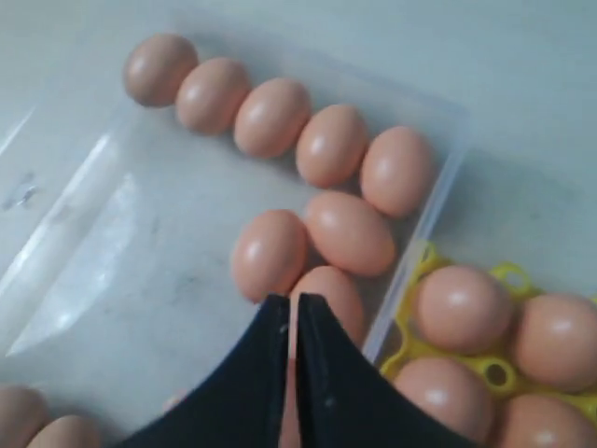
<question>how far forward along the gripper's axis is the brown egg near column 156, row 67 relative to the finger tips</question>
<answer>8.2 inches</answer>
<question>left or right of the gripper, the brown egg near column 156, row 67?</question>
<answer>left</answer>
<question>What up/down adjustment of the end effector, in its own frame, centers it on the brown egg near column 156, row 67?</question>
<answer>up by 2.0 inches</answer>
